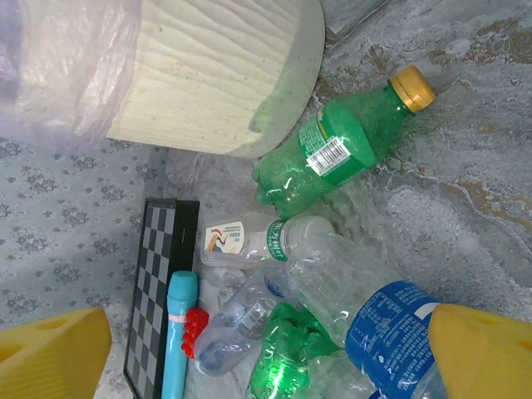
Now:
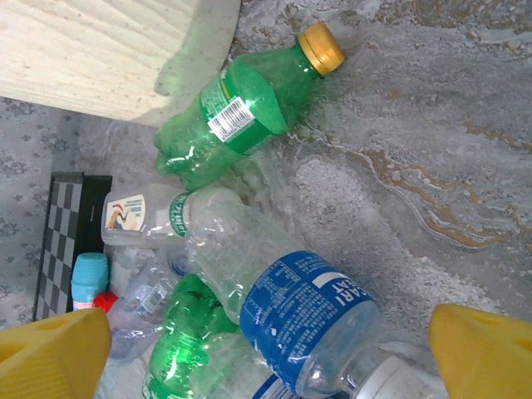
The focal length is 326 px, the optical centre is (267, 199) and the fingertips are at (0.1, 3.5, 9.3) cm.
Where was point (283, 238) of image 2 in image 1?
[379, 268]
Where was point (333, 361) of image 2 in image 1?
[439, 387]
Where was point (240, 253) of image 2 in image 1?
[341, 284]
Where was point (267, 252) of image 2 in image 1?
[366, 282]
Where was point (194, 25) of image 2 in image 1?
[285, 70]
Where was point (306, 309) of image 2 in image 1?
[411, 340]
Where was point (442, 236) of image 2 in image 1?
out of view
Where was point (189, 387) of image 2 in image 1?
out of view
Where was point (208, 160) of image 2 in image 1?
[303, 191]
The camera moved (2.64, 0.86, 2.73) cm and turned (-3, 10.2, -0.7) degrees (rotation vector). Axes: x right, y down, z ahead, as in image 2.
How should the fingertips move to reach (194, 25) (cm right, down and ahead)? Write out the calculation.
In image 1: (285, 70)
Lens distortion: small
With the camera's turn undone = (285, 70) rotated by (3, -10.2, 0.7) degrees = (228, 49)
Shift in x = 228 - 194 = 34 px
Pixels from centre = 228 - 267 = -39 px
Depth = (focal length · move right - pixels from centre · move ahead) / shift = (326 · 2.64 - (-39) · 2.73) / 34 = (860.64 - (-106.47)) / 34 = 967.11 / 34 = 28.4 cm
Right of the camera ≈ -6.4 cm
Down from the camera ≈ -15.4 cm
Offset = (right, down, depth) - fingertips = (-6.4, -15.4, 28.4) - (0.1, 3.5, 9.3) = (-6.5, -18.9, 19.1) cm
Is that point where the fingertips would close? no
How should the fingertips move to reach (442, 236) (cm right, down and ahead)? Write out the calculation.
In image 1: out of view, so can't triangulate
Estimated depth ≈ 16.6 cm
Right of the camera = (x - centre x) · depth / focal length = (442 - 267) · 16.6 / 326 = 8.9 cm
Down from the camera = (y - centre y) · depth / focal length = (236 - 199) · 16.6 / 326 = 1.9 cm
Offset = (right, down, depth) - fingertips = (8.9, 1.9, 16.6) - (0.1, 3.5, 9.3) = (8.8, -1.6, 7.3) cm
Is that point where the fingertips would close? no
